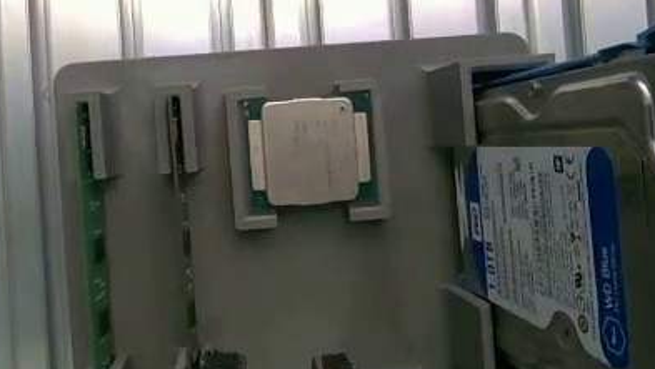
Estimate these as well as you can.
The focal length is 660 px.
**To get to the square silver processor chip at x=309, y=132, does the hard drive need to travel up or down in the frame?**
up

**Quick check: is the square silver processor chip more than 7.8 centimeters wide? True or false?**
false

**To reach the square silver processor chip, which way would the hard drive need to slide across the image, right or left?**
left

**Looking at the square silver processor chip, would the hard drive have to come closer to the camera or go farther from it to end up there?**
farther

